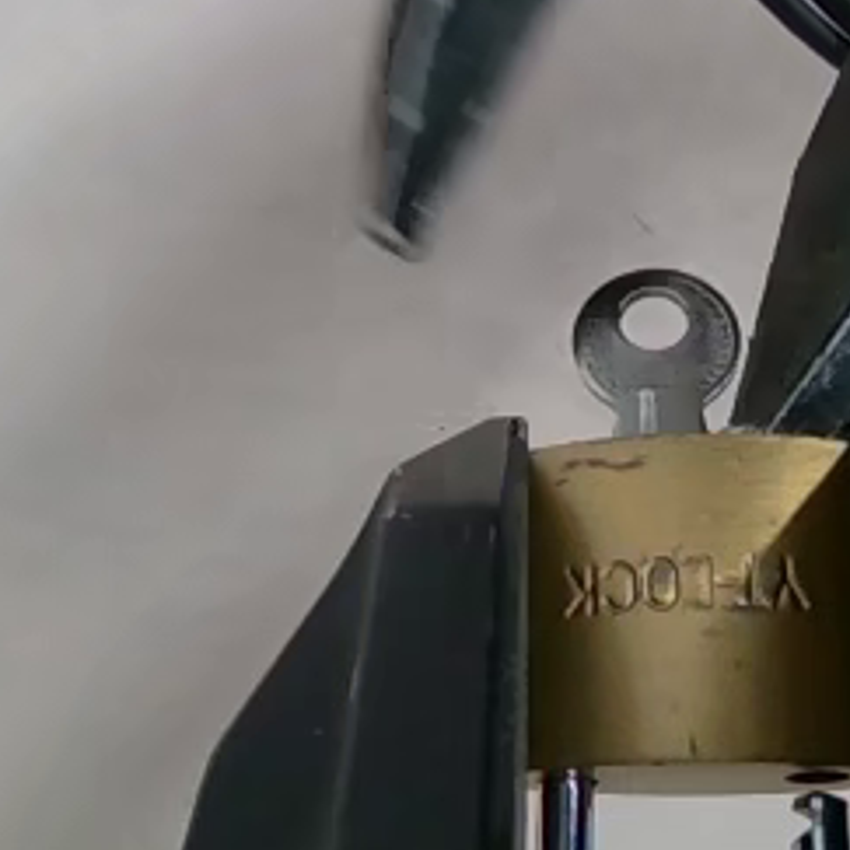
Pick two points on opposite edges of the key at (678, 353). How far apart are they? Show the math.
Real size ≈ 1.3 cm
Opposite edges: (575, 353), (739, 353)
Size in pixels = 739 - 575 = 164 px
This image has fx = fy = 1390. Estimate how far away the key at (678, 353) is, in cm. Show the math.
Distance = focal length * real size / size in pixels = 1390 * 1.3 / 164 = 11.0 cm
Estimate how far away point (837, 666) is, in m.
0.092
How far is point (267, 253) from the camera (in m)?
0.289
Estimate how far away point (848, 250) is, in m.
0.105
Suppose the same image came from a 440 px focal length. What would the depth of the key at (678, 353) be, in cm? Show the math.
Distance = focal length * real size / size in pixels = 440 * 1.3 / 164 = 3.5 cm
